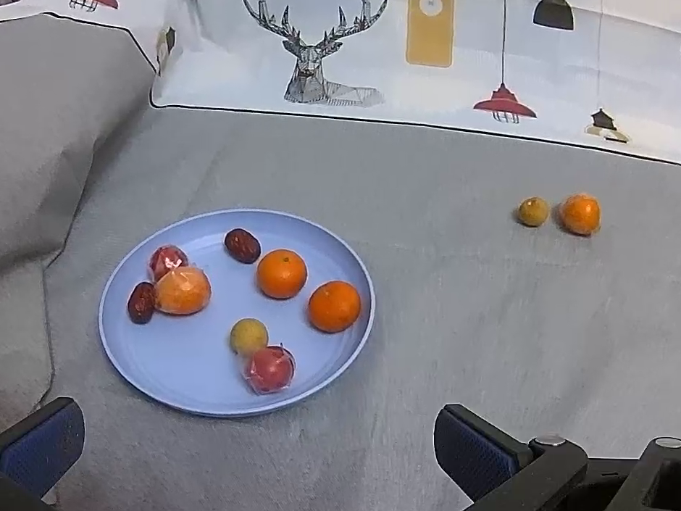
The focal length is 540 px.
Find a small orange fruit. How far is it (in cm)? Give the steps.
Location: (182, 291)
Edges: (155, 290), (210, 290)
Size in pixels = 210 - 155 = 55 px
Real size: about 4.0 cm
Distance = focal length * real size / size in pixels = 540 * 4.0 / 55 = 39.3 cm
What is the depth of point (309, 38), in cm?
66.9
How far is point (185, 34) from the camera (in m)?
0.684
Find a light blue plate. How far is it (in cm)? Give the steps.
Location: (177, 360)
Edges: (99, 313), (372, 313)
Size in pixels = 372 - 99 = 273 px
Real size: about 19.6 cm
Distance = focal length * real size / size in pixels = 540 * 19.6 / 273 = 38.8 cm
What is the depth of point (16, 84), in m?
0.434
